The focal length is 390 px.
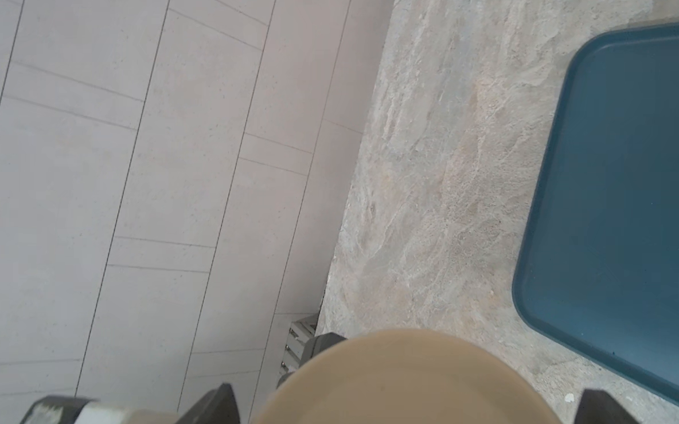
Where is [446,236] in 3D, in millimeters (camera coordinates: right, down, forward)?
(136, 30, 472)

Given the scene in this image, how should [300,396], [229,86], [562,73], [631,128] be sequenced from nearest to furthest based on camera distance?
[300,396], [631,128], [562,73], [229,86]

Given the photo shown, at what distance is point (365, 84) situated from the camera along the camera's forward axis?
27.48 inches

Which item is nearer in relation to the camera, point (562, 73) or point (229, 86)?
point (562, 73)

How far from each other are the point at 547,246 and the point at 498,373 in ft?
1.050

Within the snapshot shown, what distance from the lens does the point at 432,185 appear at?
50.5cm

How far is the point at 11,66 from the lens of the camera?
49.8 centimetres

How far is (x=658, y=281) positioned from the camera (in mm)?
271

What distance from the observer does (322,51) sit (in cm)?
64.9

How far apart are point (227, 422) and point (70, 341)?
1.954ft

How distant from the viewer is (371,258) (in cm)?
59.5

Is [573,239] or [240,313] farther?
[240,313]

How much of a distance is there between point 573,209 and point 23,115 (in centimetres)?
61.8

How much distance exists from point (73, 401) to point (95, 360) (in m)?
0.532

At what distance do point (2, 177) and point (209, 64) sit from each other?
0.263 m

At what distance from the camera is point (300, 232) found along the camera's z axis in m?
0.703

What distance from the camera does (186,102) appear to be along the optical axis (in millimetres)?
581

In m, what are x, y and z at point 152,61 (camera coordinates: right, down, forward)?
(-0.242, -0.189, 0.553)

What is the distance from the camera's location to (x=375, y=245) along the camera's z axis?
0.589 meters

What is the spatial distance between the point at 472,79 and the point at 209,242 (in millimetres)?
447

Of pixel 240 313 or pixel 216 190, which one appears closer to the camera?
pixel 216 190

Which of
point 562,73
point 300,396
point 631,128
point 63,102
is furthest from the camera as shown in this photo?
point 63,102

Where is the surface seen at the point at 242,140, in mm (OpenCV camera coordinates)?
(-145, -104, 626)
